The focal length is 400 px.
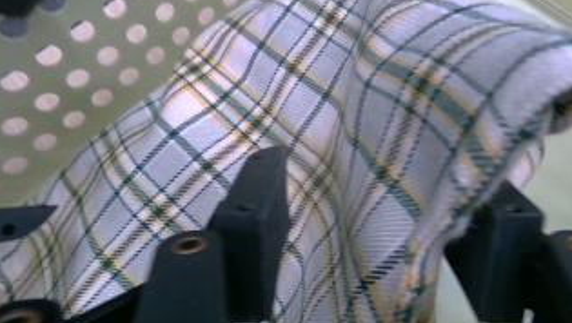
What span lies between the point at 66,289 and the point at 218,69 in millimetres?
90

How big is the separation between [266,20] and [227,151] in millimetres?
50

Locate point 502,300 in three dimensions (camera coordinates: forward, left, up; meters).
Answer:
(0.072, -0.041, -0.027)

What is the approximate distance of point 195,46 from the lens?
0.511 feet

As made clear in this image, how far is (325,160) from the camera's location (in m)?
0.131

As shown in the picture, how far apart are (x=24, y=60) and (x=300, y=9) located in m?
0.103

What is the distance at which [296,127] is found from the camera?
0.135m

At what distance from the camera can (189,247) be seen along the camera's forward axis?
70 mm

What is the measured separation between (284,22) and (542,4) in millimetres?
137

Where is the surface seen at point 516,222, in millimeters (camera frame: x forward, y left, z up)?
(67, -41, -11)

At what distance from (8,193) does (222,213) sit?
159 millimetres

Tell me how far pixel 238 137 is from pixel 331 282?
0.056 m

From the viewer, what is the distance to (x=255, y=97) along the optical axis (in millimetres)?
137

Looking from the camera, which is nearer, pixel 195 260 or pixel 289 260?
pixel 195 260

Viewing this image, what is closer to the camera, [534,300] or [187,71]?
[534,300]

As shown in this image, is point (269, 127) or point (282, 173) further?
point (269, 127)

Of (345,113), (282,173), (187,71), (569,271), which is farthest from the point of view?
(187,71)

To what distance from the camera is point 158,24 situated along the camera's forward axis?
6.99 inches

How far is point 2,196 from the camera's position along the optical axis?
0.188 m

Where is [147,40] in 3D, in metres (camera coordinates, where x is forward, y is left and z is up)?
(0.180, 0.061, 0.054)

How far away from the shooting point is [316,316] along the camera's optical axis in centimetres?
12.8

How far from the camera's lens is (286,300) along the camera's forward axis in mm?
131

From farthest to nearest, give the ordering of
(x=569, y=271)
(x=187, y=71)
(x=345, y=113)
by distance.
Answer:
(x=187, y=71) → (x=345, y=113) → (x=569, y=271)
